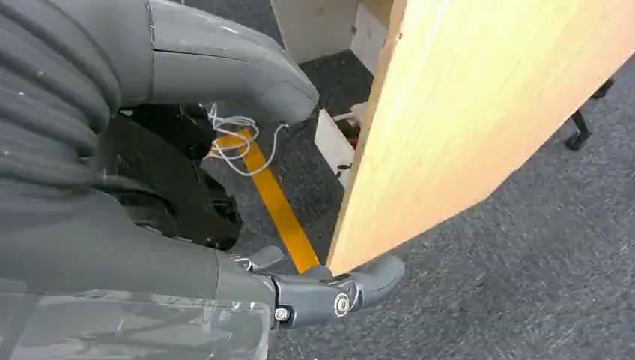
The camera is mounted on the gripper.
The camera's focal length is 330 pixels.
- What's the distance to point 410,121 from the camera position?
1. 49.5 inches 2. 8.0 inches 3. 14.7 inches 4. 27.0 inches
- 3
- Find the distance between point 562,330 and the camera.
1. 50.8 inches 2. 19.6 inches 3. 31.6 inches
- 3
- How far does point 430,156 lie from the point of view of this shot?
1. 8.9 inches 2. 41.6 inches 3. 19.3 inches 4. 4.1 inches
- 3
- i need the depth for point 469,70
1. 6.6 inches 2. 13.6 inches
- 2
